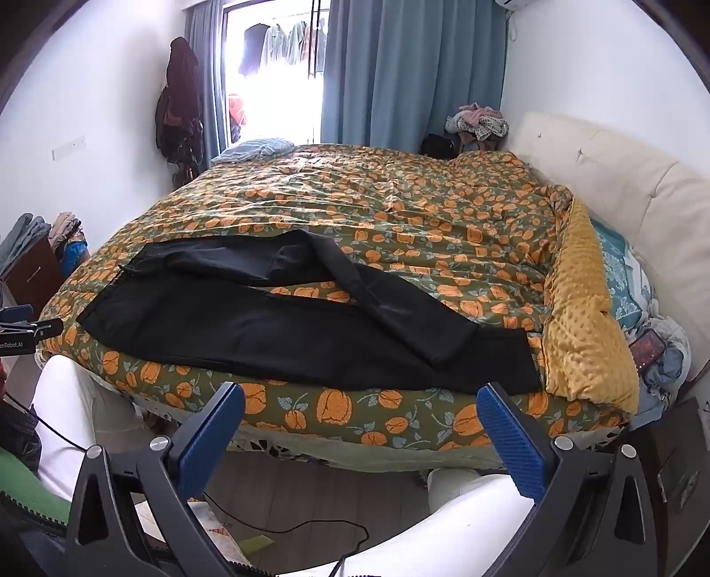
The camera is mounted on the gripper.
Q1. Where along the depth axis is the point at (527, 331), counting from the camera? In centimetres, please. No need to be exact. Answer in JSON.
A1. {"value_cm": 32}

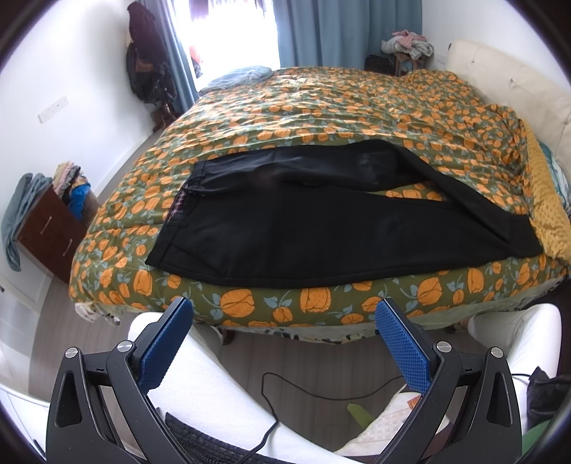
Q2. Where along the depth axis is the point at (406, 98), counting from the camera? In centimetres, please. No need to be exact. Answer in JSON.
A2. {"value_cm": 84}

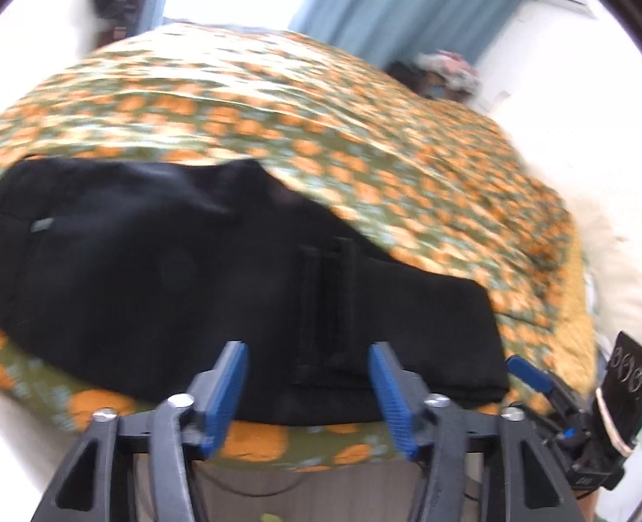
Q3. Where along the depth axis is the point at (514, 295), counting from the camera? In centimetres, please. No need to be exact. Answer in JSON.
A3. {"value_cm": 46}

